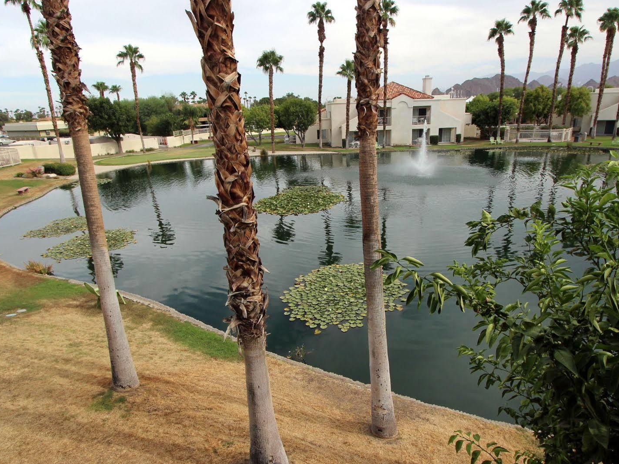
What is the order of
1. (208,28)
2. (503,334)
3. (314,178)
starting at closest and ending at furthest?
(503,334) < (208,28) < (314,178)

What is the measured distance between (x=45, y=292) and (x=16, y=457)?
9.74 metres

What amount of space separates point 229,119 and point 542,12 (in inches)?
2490

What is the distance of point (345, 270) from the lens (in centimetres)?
1684

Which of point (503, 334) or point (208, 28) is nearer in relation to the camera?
point (503, 334)

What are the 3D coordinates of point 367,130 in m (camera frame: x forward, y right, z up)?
(6.78, 0.97, 1.65)

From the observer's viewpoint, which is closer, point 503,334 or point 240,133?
point 503,334

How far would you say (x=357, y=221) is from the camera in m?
24.1

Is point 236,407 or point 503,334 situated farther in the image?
point 236,407

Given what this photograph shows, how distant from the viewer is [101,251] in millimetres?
8048

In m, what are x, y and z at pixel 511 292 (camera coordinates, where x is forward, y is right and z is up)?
(14.62, 7.42, -2.23)

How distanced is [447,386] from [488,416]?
4.06 feet

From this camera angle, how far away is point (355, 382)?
9.82 m

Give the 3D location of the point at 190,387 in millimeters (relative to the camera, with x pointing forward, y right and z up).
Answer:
(8956, -2609, -3424)

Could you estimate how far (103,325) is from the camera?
12518 mm

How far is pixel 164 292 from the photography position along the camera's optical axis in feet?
53.2

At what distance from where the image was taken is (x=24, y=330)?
11.8m

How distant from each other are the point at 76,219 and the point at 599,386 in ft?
99.1

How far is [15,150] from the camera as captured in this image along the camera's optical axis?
48.3 meters

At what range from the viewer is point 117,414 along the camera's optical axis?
25.7ft

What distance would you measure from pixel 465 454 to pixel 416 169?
3545cm

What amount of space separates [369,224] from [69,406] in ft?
22.5

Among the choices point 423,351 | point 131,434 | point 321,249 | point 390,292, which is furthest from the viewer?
point 321,249
